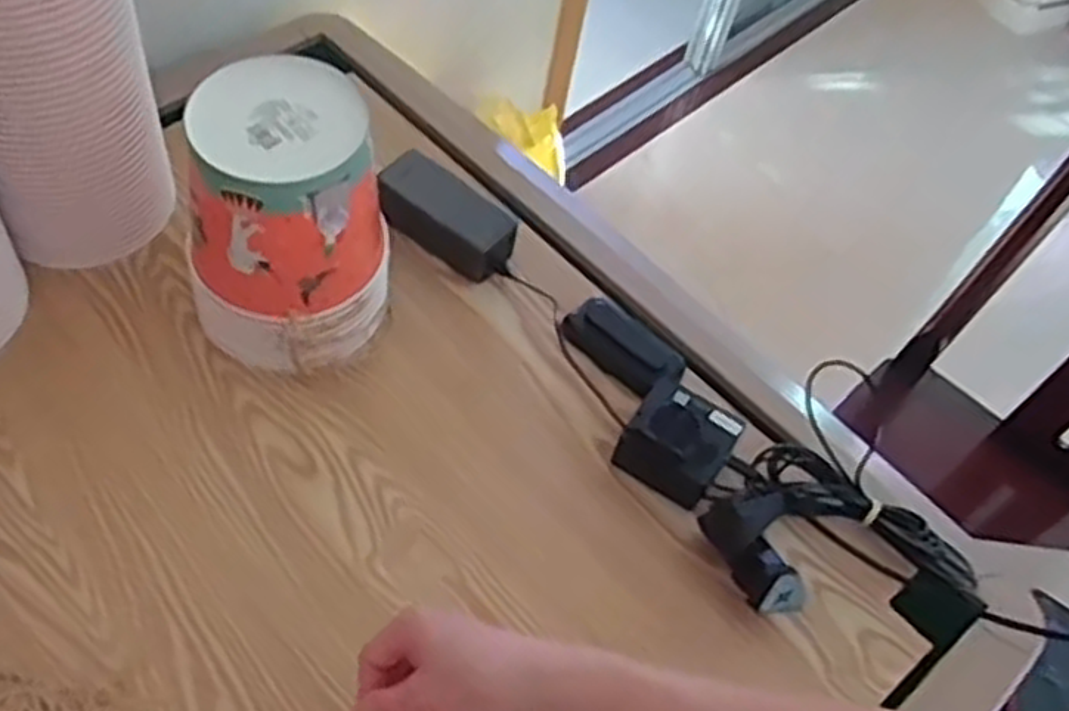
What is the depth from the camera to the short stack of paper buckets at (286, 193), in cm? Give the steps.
Edges: (282, 53), (291, 372)
Real size across the view ~ 25.1 cm
Size in pixels = sqrt((291 - 282)**2 + (372 - 53)**2) = 319 px
Focal length ~ 990 px
Distance = focal length * real size / size in pixels = 990 * 25.1 / 319 = 77.9 cm
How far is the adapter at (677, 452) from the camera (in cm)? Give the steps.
Edges: (632, 415), (722, 472)
Real size across the view ~ 8.4 cm
Size in pixels = sqrt((722 - 632)**2 + (472 - 415)**2) = 107 px
Distance = focal length * real size / size in pixels = 990 * 8.4 / 107 = 77.7 cm
